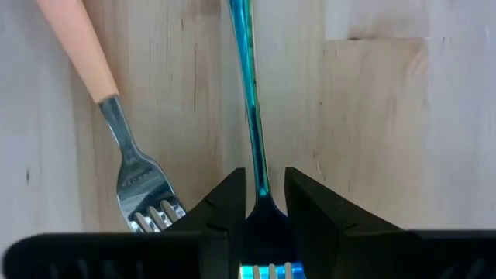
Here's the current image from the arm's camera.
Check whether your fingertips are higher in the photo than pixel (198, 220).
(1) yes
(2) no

(1) yes

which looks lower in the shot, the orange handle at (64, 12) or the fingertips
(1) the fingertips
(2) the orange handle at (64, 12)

(1) the fingertips

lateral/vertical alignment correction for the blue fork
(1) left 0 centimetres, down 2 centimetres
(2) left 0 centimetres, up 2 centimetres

(1) left 0 centimetres, down 2 centimetres

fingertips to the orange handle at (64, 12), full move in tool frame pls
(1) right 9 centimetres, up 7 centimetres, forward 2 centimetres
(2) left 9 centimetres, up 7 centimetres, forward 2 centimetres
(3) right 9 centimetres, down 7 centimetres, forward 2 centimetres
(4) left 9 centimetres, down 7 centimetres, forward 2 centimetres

(2) left 9 centimetres, up 7 centimetres, forward 2 centimetres

